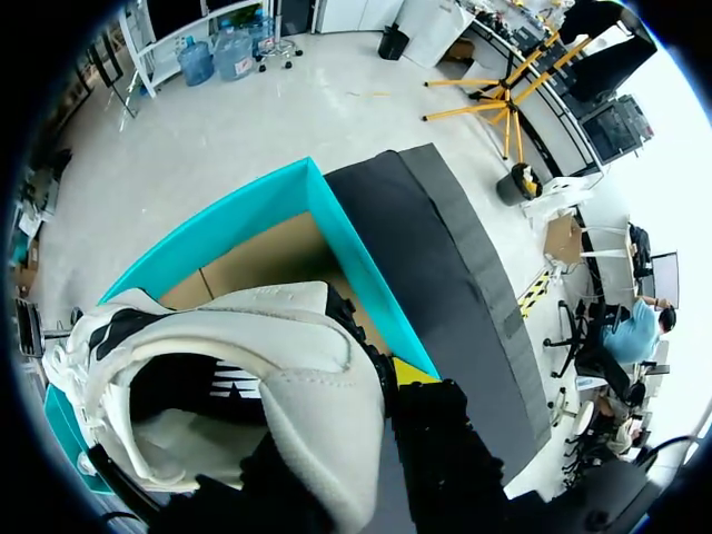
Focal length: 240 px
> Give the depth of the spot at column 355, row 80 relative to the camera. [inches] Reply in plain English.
Looks like 52.4 inches.
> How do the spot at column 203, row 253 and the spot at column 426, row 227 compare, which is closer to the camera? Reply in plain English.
It looks like the spot at column 203, row 253 is nearer.
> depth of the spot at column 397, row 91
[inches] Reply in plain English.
The camera is 55.6 inches from the spot at column 397, row 91.
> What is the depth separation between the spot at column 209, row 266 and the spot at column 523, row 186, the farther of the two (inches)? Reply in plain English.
37.8 inches.
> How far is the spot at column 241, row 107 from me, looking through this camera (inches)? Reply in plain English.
Around 42.8 inches.
